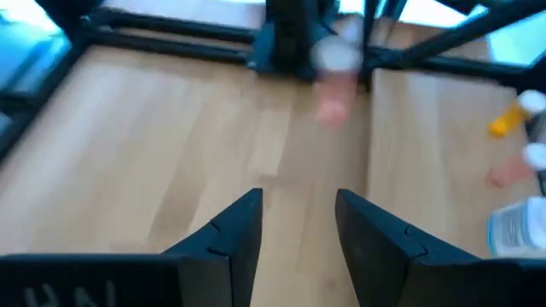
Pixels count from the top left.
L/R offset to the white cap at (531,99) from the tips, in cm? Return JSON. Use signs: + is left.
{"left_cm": -28.2}
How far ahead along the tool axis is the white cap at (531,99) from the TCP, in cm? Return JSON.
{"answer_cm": 22.0}
